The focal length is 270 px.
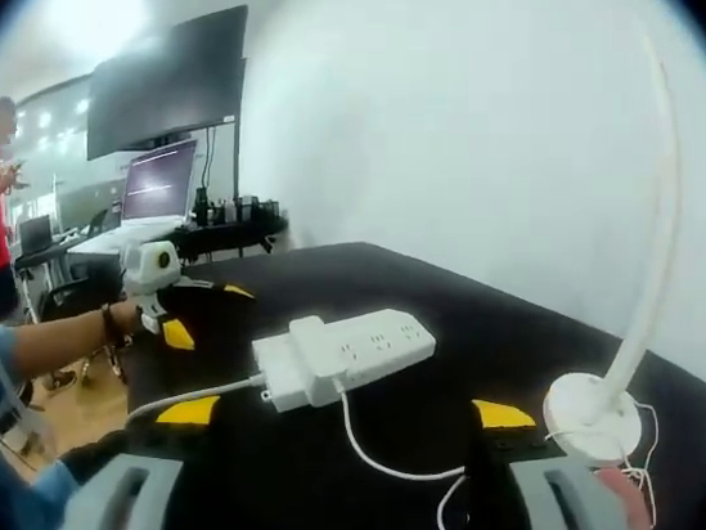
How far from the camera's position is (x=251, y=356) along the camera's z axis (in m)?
0.308

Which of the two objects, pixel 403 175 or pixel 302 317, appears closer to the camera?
pixel 302 317

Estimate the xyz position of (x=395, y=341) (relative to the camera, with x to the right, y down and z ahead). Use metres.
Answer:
(0.049, 0.087, 0.301)

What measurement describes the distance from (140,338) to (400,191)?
0.738 metres

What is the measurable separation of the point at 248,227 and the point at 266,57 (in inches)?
56.01

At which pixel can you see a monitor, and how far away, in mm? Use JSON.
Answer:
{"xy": [171, 85], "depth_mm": 495}

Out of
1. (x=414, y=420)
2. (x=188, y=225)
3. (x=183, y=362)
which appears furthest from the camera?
(x=188, y=225)

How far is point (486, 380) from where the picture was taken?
0.884 feet

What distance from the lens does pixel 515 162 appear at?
48.1 cm

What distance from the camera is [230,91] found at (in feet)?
1.712

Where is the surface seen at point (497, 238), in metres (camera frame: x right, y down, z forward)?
(0.326, -0.063, 0.554)

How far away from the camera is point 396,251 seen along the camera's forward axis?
0.837m

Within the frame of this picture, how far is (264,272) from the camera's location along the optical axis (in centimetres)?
62.0

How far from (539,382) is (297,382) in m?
0.284

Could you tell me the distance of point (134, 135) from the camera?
537mm

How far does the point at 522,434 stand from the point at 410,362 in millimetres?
230

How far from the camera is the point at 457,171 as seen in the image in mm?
613

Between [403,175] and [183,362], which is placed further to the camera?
[403,175]
